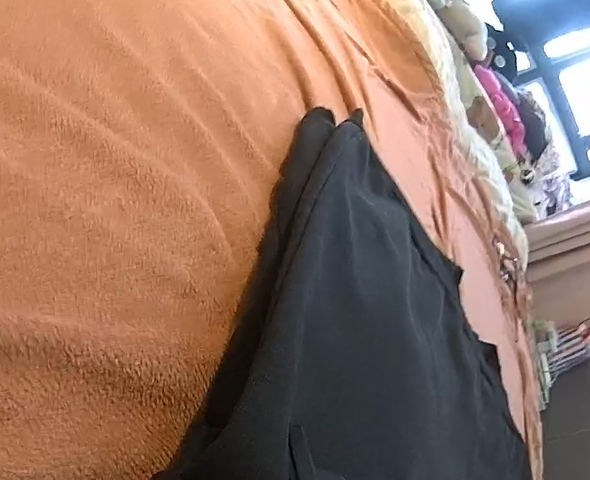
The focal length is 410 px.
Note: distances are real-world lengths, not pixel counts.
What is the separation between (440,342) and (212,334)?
24.3cm

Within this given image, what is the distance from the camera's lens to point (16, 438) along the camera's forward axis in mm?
66

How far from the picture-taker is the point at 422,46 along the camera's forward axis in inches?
33.54

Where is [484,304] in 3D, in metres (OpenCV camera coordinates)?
(0.313, 0.091, 0.613)

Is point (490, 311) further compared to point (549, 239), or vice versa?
point (549, 239)

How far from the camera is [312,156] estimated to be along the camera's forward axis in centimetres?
23.8

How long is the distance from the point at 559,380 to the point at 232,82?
216.0cm

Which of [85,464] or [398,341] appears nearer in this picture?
[85,464]

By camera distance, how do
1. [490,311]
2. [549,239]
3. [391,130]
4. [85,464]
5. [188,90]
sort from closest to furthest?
[85,464], [188,90], [391,130], [490,311], [549,239]

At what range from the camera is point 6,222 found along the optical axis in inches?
3.34

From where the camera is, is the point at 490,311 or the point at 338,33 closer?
the point at 338,33

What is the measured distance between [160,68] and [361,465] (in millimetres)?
204

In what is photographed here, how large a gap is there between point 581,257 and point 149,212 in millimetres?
1987

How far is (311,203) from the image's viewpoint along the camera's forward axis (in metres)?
0.198

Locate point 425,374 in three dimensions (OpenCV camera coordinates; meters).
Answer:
(0.086, 0.082, 0.243)

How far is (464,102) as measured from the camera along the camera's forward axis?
4.984 ft

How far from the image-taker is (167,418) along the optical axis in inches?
4.03

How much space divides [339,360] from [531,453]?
0.799 meters

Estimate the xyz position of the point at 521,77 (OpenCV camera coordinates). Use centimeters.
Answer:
(137.2, -104.9, 205.6)

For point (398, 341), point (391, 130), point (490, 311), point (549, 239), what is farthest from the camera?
point (549, 239)

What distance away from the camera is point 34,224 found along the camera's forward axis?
0.301 ft

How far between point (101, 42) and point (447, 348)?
0.328 meters

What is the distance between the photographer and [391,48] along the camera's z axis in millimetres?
819
